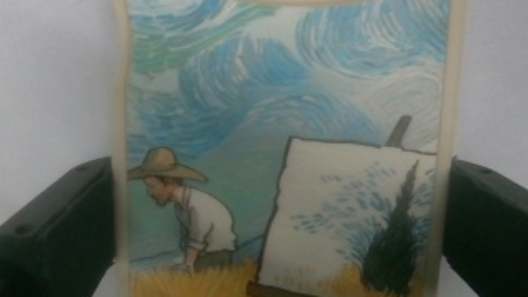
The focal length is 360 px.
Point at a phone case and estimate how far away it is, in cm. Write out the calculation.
Pixel: (285, 95)
Opposite edges: (115, 146), (452, 146)
Size in the image = 452 - 115 = 337 px
Real size: about 7.4 cm
Distance = focal length * real size / size in the image = 360 * 7.4 / 337 = 7.9 cm
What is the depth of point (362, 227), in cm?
7.8
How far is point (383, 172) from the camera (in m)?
0.077
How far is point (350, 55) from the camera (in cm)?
7.5
